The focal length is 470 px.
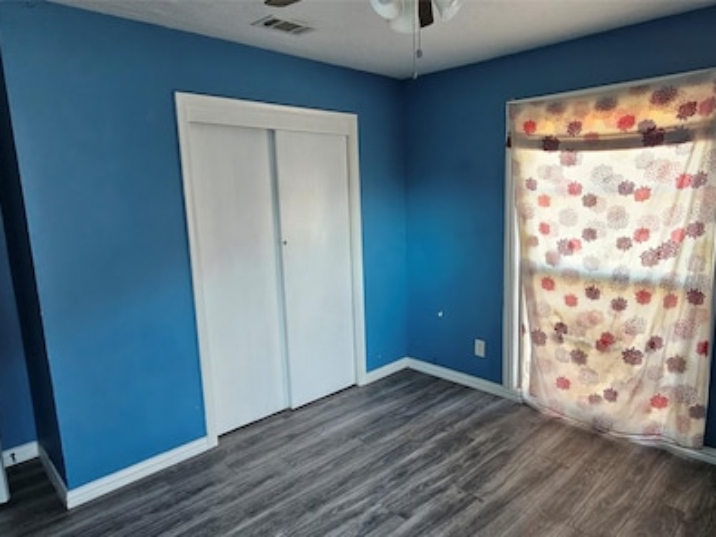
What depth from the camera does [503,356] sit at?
3.22 metres

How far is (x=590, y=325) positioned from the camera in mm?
2703

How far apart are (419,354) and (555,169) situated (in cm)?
183

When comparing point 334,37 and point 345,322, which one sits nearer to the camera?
point 334,37

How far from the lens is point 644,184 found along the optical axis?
2.37m

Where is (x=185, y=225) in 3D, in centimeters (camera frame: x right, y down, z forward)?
(-92, -23, 263)

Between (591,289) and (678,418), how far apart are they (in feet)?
2.68

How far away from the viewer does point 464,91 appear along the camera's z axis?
10.5 feet

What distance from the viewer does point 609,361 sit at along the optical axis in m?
2.64

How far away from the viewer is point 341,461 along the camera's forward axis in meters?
2.63

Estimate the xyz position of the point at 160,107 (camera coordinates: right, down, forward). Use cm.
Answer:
(-100, -82, 249)

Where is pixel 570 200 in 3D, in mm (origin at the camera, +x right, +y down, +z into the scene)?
(1280, -406, 2700)

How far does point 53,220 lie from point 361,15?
67.3 inches

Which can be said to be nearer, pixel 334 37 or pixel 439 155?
pixel 334 37

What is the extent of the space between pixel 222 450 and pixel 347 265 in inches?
57.7

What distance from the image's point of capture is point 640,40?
235cm

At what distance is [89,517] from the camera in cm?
231

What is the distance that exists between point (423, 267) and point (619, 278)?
1.49 m

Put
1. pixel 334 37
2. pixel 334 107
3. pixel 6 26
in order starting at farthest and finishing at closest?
1. pixel 334 107
2. pixel 334 37
3. pixel 6 26

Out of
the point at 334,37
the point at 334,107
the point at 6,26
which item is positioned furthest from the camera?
the point at 334,107

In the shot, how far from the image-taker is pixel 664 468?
2.33 metres

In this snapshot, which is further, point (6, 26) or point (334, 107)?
point (334, 107)

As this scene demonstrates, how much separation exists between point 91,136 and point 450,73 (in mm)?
2266
